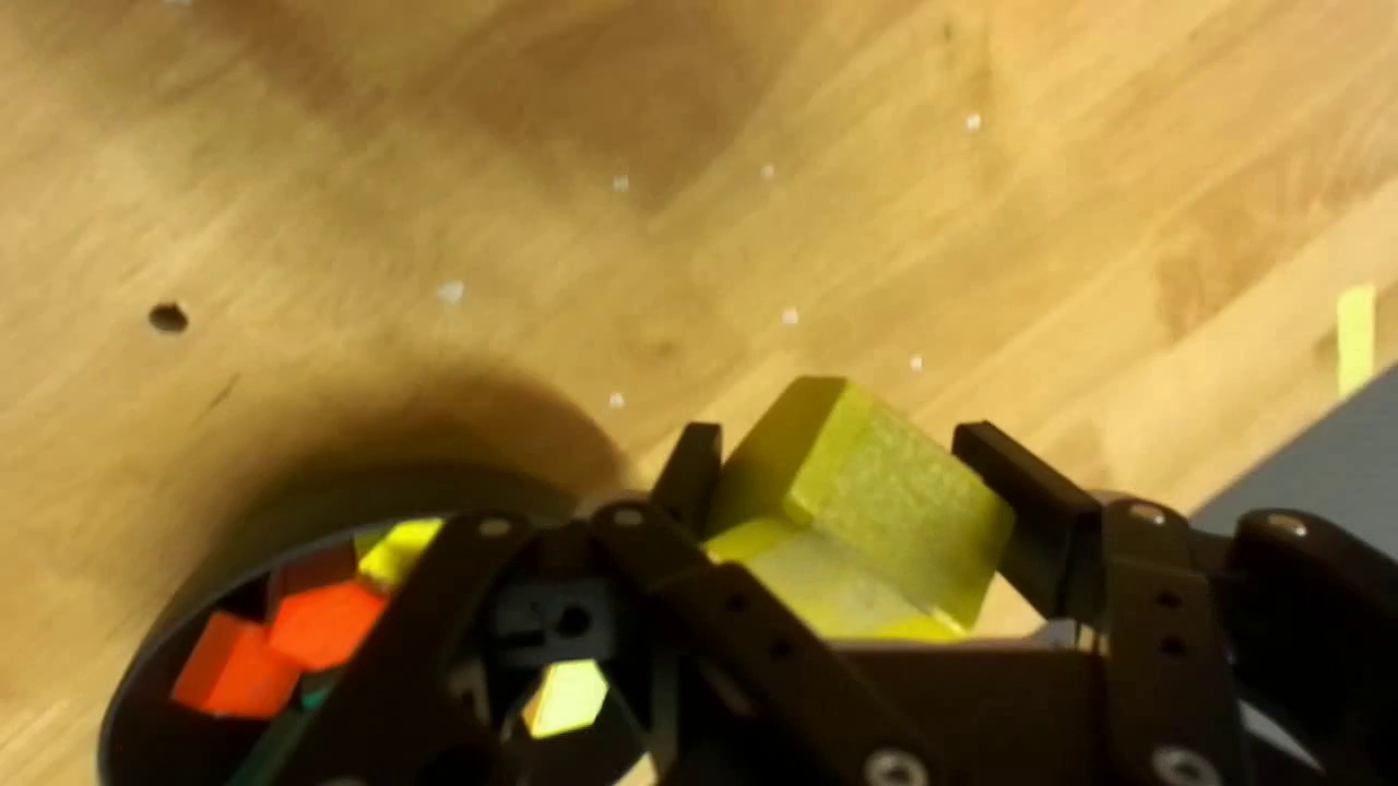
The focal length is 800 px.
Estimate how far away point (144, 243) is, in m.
0.21
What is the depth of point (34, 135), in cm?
19.2
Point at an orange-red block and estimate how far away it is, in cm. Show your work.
Position in the image: (235, 683)
Endpoints: (193, 651), (289, 698)
Apparent size = sqrt((289 - 193)^2 + (698 - 651)^2) = 107 px
Real size ≈ 3.5 cm
Depth = focal length * real size / apparent size = 800 * 3.5 / 107 = 26.2 cm
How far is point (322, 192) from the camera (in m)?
0.22
